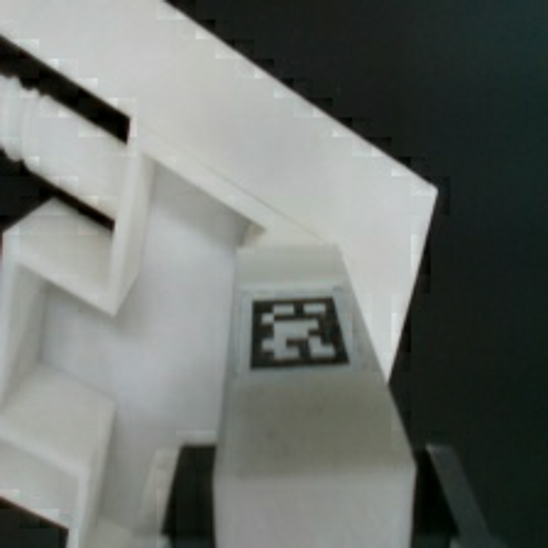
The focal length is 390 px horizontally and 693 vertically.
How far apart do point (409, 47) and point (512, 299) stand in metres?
0.074

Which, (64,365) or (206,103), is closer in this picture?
(206,103)

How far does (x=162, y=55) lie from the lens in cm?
11.1

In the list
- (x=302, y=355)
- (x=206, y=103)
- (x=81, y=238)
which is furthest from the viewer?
(x=81, y=238)

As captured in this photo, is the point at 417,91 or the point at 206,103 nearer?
the point at 206,103

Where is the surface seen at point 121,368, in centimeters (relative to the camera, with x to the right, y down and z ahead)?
(-6.2, 2.2, 15.3)

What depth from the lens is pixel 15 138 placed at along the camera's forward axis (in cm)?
12.2

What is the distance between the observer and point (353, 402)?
6.8 centimetres

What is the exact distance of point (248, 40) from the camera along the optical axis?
13.8cm

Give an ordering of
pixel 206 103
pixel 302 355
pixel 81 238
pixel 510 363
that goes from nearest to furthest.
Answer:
pixel 302 355 < pixel 206 103 < pixel 81 238 < pixel 510 363

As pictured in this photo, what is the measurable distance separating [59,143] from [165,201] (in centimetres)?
3.5

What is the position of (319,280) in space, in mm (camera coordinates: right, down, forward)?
(10, 1, 96)

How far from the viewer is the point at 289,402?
6.9 centimetres

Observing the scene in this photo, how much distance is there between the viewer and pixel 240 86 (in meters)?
0.114

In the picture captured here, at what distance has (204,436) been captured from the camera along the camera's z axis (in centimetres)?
16.0

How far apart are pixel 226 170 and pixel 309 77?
0.042m

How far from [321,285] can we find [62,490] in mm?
115

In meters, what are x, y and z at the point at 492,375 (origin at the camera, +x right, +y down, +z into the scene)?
(0.091, 0.025, 0.164)

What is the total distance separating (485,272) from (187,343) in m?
0.121

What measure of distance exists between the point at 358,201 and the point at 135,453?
0.107 meters

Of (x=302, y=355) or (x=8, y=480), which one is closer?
(x=302, y=355)

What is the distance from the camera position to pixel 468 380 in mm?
164

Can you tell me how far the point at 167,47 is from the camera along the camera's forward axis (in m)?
0.111
